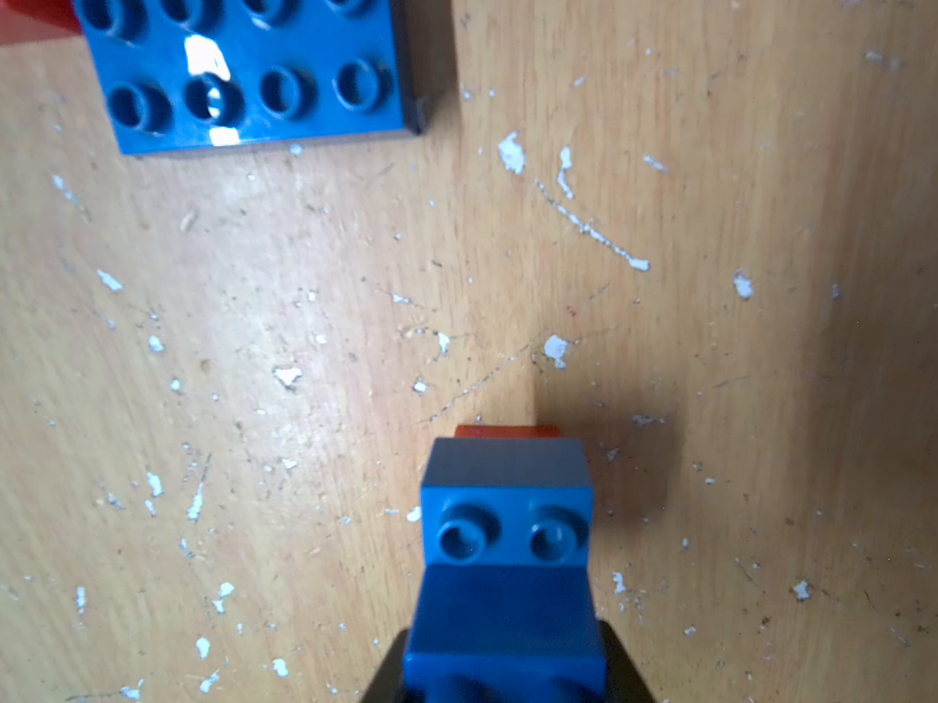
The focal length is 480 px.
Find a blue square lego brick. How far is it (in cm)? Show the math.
Position in the image: (237, 52)
Endpoints: (94, 61), (403, 37)
Size in pixels = sqrt((403 - 94)**2 + (61 - 37)**2) = 310 px
Real size ~ 6.4 cm
Distance from the camera = focal length * real size / size in pixels = 480 * 6.4 / 310 = 9.9 cm
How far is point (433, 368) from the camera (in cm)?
13.8
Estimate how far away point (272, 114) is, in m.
0.10
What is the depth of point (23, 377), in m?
0.14
